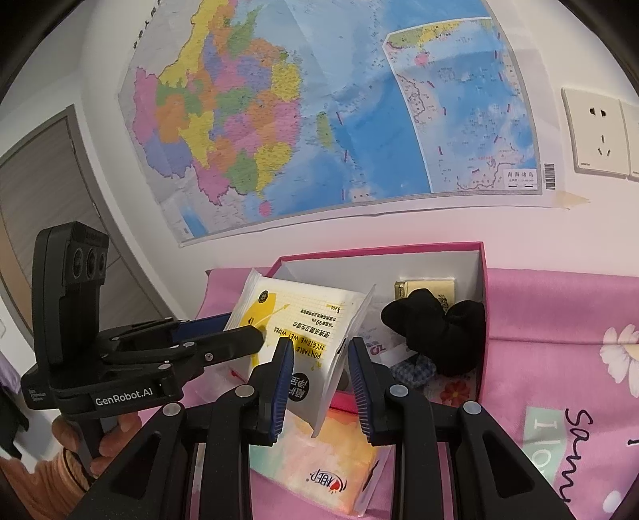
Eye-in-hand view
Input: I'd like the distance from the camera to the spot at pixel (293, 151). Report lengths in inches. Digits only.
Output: 11.9
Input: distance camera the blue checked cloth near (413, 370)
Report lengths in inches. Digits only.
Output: 7.6
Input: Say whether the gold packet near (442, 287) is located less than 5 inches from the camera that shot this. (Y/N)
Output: N
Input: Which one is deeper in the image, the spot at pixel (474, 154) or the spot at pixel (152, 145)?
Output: spot at pixel (152, 145)
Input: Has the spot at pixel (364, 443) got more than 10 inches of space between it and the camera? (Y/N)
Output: N
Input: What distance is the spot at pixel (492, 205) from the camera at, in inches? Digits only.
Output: 8.2
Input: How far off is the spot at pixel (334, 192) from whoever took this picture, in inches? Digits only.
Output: 12.3
